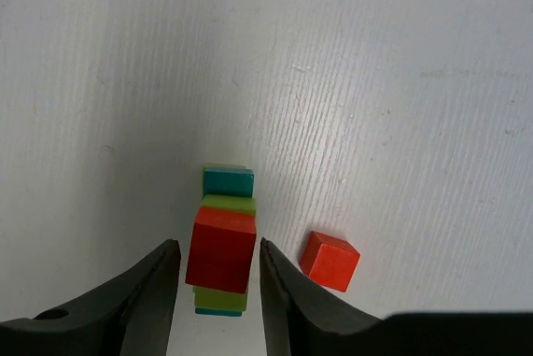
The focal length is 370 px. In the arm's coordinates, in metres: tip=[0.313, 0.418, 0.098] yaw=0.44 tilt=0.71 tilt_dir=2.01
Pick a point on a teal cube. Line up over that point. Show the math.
Teal cube: at (220, 181)
Where the gripper would land: (219, 249)
Gap right in the picture ≈ -0.001 m
Gap up in the picture ≈ 0.025 m
Picture right, in the arm's axes = (cos(yaw), sin(yaw)) = (cos(0.44), sin(0.44)) = (0.905, 0.426)
Picture up, in the arm's axes = (-sin(yaw), cos(yaw)) = (-0.426, 0.905)
Move = gap right × picture right + gap up × picture up = -0.001 × (0.905, 0.426) + 0.025 × (-0.426, 0.905) = (-0.012, 0.022) m
New position = tip + move = (0.313, 0.418) + (-0.012, 0.022) = (0.301, 0.440) m
Length of the move = √((-0.012)² + 0.022²) = 0.025 m
Already lined up (within 0.02 m)? 0.025 ≥ 0.02, so no
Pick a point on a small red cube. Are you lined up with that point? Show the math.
Small red cube: at (330, 259)
Where the gripper would land: (219, 249)
Gap right in the picture ≈ 0.062 m
Gap up in the picture ≈ -0.023 m
Picture right, in the arm's axes = (cos(yaw), sin(yaw)) = (cos(0.44), sin(0.44)) = (0.905, 0.426)
Picture up, in the arm's axes = (-sin(yaw), cos(yaw)) = (-0.426, 0.905)
Move = gap right × picture right + gap up × picture up = 0.062 × (0.905, 0.426) + (-0.023) × (-0.426, 0.905) = (0.066, 0.006) m
New position = tip + move = (0.313, 0.418) + (0.066, 0.006) = (0.379, 0.424) m
Length of the move = √(0.066² + 0.006²) = 0.066 m
Lined up (within 0.02 m)? 0.066 ≥ 0.02, so no
